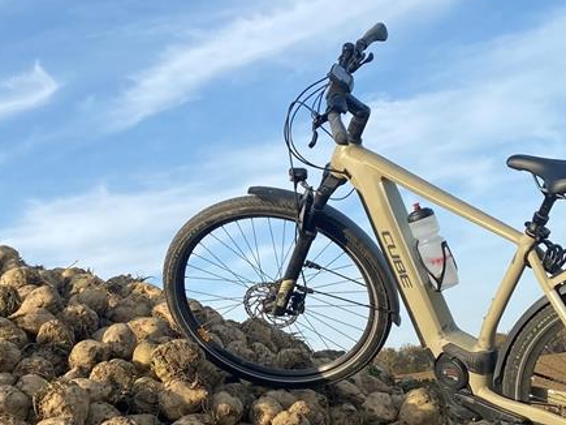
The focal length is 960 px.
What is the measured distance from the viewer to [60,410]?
5022 millimetres

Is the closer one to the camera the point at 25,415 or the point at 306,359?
the point at 25,415

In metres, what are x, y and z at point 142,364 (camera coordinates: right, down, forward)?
(-0.84, 0.91, 5.67)

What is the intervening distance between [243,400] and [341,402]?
64 cm

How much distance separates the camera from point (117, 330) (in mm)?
5867

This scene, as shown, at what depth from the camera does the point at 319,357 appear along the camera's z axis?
257 inches

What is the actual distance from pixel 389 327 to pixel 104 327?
6.10 feet

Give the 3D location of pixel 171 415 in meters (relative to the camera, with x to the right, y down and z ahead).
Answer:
(-0.62, 1.13, 5.26)

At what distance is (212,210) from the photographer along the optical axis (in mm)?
6003

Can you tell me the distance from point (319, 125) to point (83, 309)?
192cm

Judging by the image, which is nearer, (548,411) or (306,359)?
(548,411)

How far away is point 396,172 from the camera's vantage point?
18.0 ft

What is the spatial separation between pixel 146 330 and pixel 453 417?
1917 millimetres

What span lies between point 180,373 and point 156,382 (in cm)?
15

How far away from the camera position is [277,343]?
256 inches

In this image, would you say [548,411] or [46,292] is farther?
[46,292]

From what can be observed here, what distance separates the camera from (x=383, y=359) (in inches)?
446

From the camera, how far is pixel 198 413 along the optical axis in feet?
17.2

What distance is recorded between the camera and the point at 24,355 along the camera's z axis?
5791mm

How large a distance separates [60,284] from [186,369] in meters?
1.82

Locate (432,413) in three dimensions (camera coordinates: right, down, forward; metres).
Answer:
(0.86, 1.17, 5.63)
